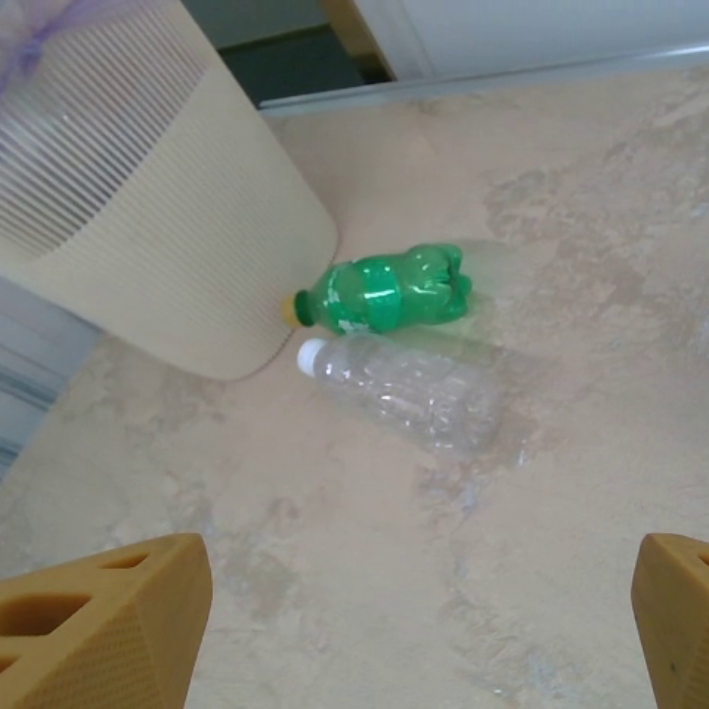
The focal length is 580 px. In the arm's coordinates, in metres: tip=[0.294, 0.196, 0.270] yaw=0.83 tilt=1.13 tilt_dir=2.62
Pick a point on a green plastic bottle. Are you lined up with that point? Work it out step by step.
Green plastic bottle: pixel (377, 294)
Where the gripper would land if lowered vertically: (648, 694)
Gap right in the image ≈ -0.135 m
Gap up in the image ≈ 0.263 m
Image right, in the arm's axes = (cos(yaw), sin(yaw)) = (cos(0.83), sin(0.83)) = (0.675, 0.738)
Image up, in the arm's axes = (-sin(yaw), cos(yaw)) = (-0.738, 0.675)
Move = gap right * image right + gap up * image up = -0.135 * (0.675, 0.738) + 0.263 * (-0.738, 0.675) = (-0.285, 0.078) m
New position = tip + move = (0.294, 0.196) + (-0.285, 0.078) = (0.009, 0.274) m
Distance to move = sqrt((-0.285)^2 + 0.078^2) = 0.295 m
Lined up (within 0.02 m)? 0.295 >= 0.02, so no
